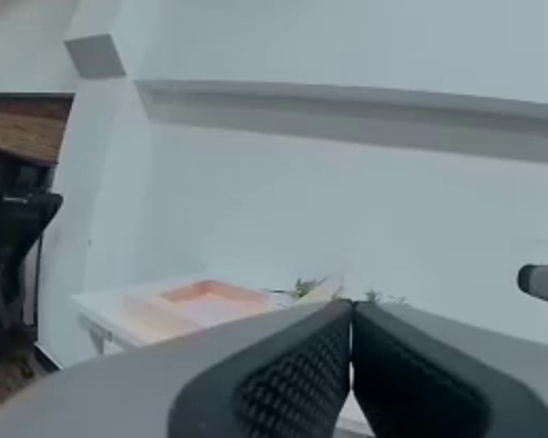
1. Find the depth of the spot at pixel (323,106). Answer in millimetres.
About 1116 millimetres from the camera.
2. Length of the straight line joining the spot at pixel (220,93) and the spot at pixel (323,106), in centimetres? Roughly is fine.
47 centimetres or so.
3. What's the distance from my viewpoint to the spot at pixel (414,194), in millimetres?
About 976 millimetres.
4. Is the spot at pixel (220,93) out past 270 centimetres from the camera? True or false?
False
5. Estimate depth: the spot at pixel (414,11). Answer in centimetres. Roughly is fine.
The camera is 82 centimetres from the spot at pixel (414,11).
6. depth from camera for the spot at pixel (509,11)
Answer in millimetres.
It's 687 millimetres away.
